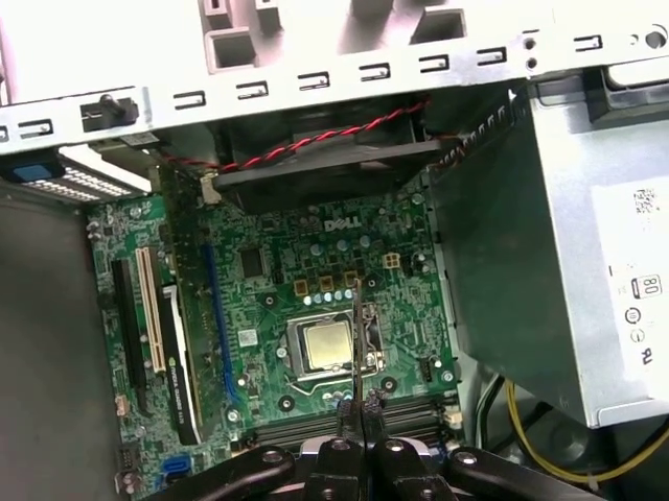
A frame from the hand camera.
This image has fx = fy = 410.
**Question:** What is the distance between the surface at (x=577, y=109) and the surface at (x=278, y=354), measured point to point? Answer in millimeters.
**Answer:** A string stretched from the surface at (x=577, y=109) to the surface at (x=278, y=354) would measure 229 mm.

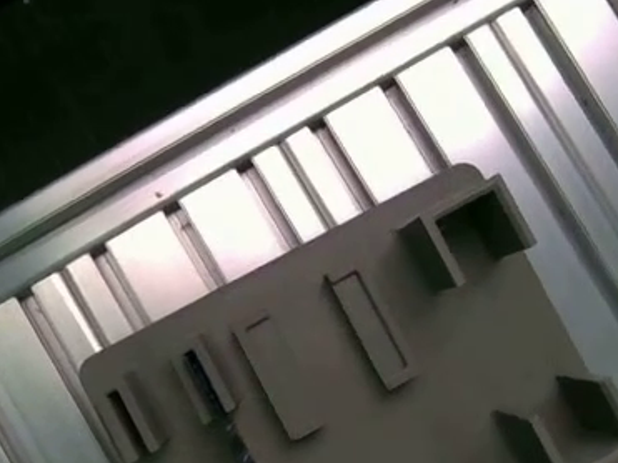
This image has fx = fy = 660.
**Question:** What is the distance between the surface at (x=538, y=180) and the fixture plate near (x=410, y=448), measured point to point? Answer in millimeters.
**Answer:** A string stretched from the surface at (x=538, y=180) to the fixture plate near (x=410, y=448) would measure 140 mm.

